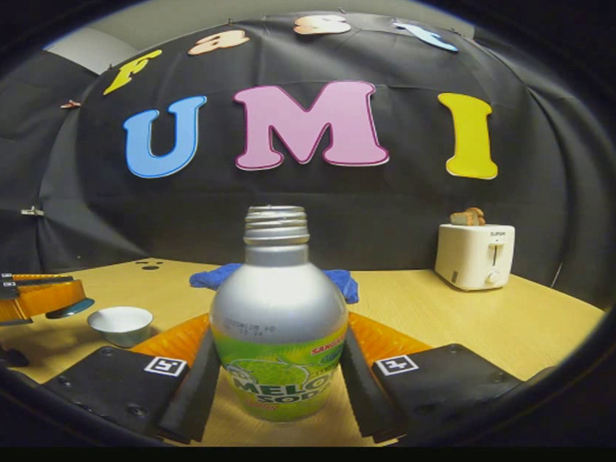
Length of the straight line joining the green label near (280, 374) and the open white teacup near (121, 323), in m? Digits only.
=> 0.275
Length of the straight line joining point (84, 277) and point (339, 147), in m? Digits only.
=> 0.794
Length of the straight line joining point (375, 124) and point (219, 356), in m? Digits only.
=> 0.610
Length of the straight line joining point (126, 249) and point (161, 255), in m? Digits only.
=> 0.172
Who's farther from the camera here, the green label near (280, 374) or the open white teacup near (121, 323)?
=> open white teacup
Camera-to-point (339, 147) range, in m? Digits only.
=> 0.538
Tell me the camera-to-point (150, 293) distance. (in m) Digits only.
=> 0.389
